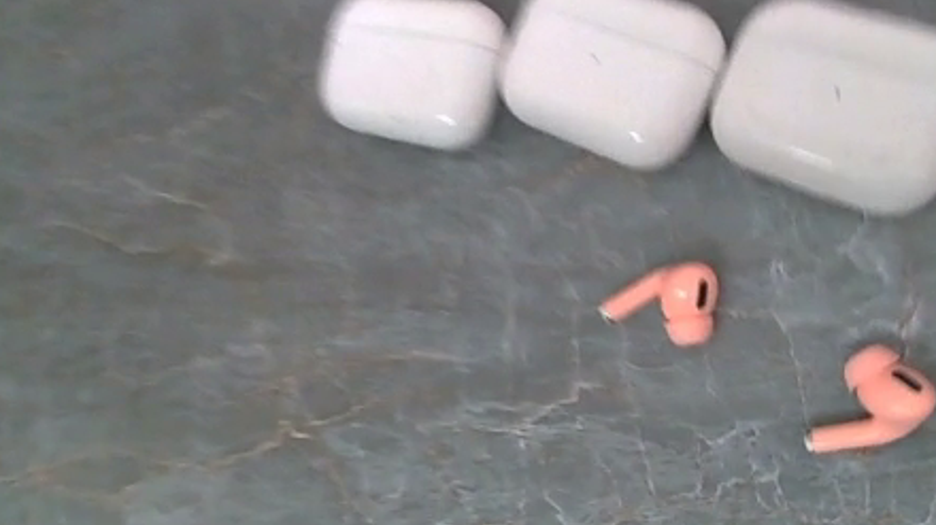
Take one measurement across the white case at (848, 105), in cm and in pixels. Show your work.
Actual span ≈ 4.5 cm
Edges: (819, 194), (879, 13)
Apparent span = sqrt((879 - 819)^2 + (194 - 13)^2) = 191 px
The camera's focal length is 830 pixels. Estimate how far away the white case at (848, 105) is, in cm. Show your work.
Distance from the camera = focal length * actual span / apparent span = 830 * 4.5 / 191 = 19.6 cm
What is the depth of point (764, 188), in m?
0.222
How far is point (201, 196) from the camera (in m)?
0.303
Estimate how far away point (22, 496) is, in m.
0.331
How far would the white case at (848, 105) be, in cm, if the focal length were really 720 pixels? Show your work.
Distance from the camera = focal length * actual span / apparent span = 720 * 4.5 / 191 = 17.0 cm
